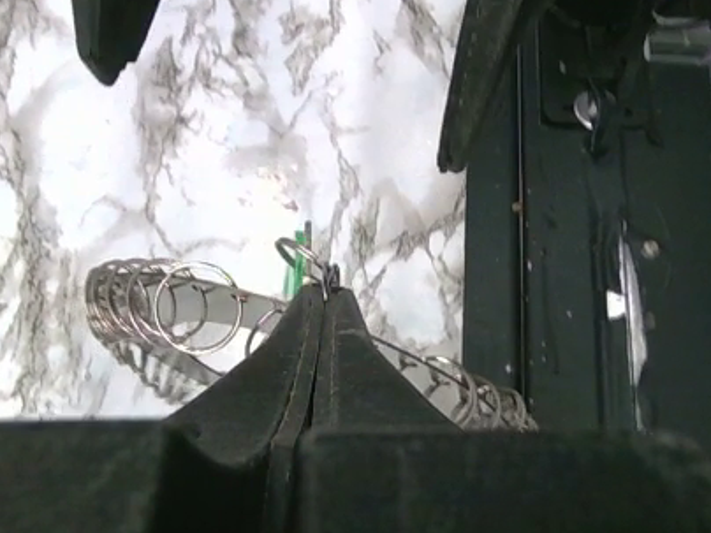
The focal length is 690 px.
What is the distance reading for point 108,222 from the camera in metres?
0.427

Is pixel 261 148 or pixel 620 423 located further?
pixel 261 148

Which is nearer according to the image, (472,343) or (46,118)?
(472,343)

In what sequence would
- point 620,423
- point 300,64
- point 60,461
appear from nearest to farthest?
point 60,461, point 620,423, point 300,64

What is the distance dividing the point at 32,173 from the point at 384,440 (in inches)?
18.03

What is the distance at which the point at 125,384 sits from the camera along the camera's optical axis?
39.9cm

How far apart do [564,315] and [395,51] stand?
208 millimetres

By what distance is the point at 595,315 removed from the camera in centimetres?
41.2

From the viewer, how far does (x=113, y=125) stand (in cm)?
44.6

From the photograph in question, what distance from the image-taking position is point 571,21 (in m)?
0.456

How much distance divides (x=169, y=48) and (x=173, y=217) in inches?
4.92

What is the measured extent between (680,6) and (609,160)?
0.140 metres

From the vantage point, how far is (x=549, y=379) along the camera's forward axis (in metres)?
0.402

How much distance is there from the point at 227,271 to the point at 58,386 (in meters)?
0.115

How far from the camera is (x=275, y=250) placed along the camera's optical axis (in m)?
0.423

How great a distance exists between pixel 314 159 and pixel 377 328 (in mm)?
116

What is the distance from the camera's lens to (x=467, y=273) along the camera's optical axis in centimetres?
42.0

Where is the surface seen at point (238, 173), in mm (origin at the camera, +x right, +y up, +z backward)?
(-75, 60, -437)

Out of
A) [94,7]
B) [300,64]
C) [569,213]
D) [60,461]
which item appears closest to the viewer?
[60,461]

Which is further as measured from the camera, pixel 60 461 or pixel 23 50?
pixel 23 50

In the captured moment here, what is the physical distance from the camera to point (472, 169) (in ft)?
1.445

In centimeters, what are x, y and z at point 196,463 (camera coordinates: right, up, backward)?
(-1.0, -1.2, -4.2)

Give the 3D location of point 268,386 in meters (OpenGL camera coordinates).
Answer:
(-0.011, -0.016, -0.092)
